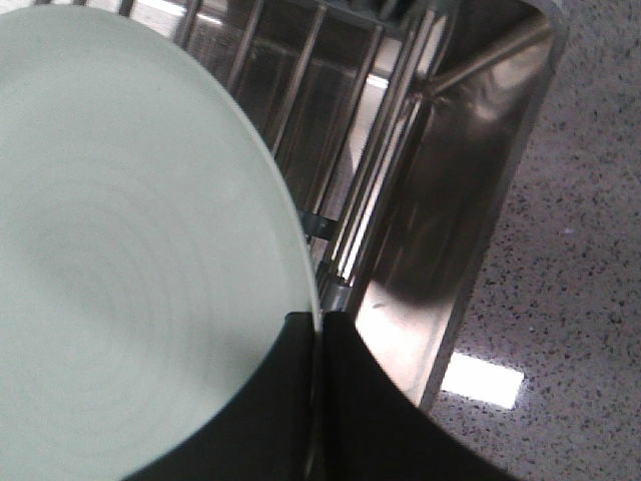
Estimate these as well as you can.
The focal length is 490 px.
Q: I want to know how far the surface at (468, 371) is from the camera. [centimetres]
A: That's 23.3 cm.
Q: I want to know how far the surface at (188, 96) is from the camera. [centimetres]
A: That's 14.6 cm.
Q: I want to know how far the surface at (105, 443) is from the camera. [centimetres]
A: That's 15.7 cm.
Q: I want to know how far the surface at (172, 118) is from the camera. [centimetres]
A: That's 14.9 cm.
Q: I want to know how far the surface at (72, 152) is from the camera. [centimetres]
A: That's 16.4 cm.
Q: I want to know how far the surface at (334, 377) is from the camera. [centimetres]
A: That's 8.8 cm.
